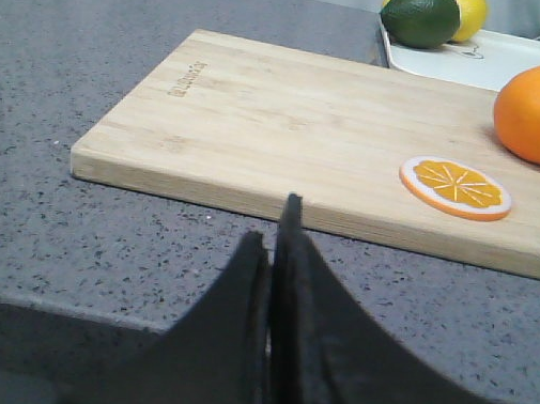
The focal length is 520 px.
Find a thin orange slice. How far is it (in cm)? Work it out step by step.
Location: (454, 186)
Endpoints: (402, 166), (509, 211)
Size in pixels = sqrt((509 - 402)**2 + (211 - 166)**2) = 116 px
True size ~ 5.8 cm
Distance from the camera = focal length * true size / size in pixels = 520 * 5.8 / 116 = 26.0 cm
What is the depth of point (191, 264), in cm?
21.9
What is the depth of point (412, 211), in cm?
25.7
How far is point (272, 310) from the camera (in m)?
0.118
